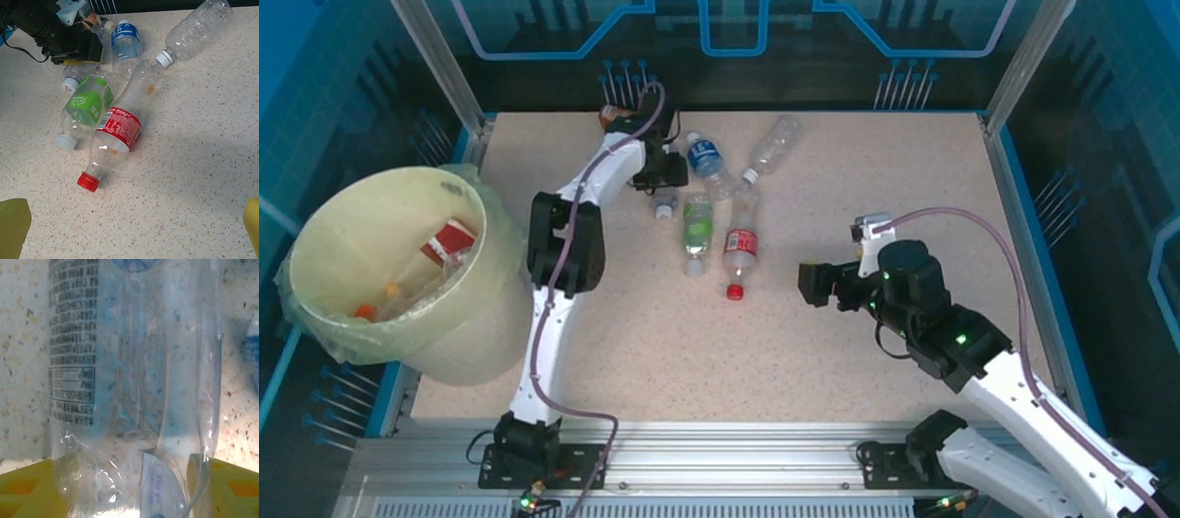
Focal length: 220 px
Is the red-labelled bottle at column 118, row 131 at a distance of less than 0.5 metres from the tips of the gripper fingers? -> Yes.
What left-right shift would put the TCP in line with the green-labelled bottle at column 85, row 107? -> Left: 0.08 metres.
Tell me whether the jaws would still fall short of the green-labelled bottle at column 85, row 107 once pushed 0.68 metres along their axis. -> No.
